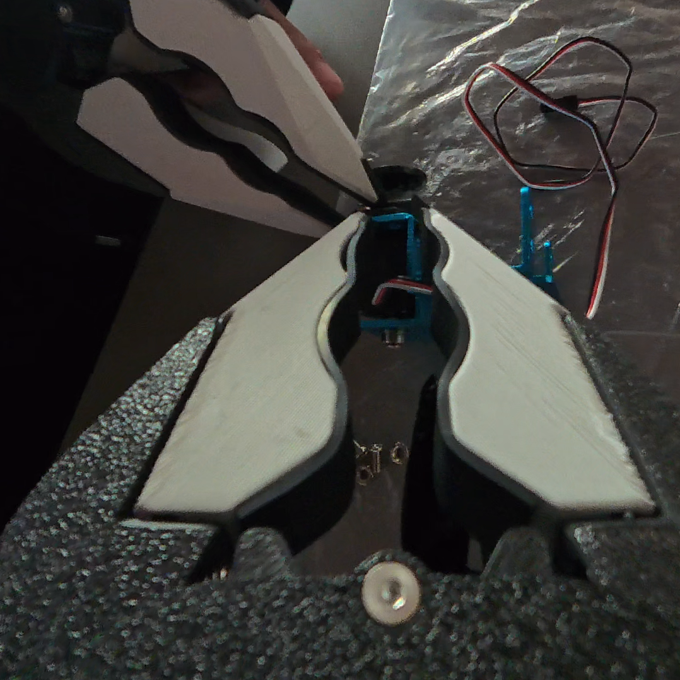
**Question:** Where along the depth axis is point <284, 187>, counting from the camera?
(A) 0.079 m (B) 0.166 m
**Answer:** B

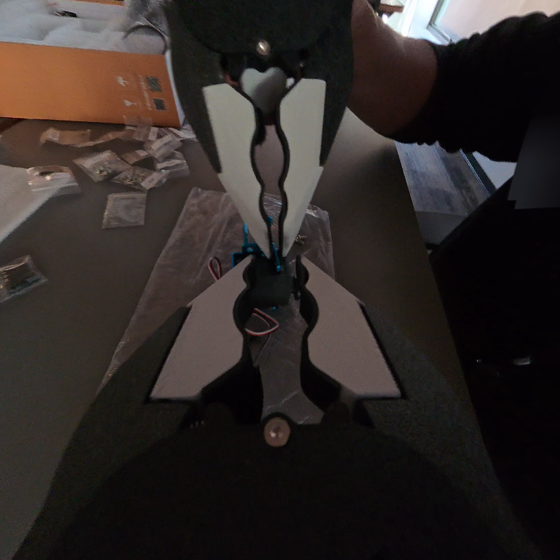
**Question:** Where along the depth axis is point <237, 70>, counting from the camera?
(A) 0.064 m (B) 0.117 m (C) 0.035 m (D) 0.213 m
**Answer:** B

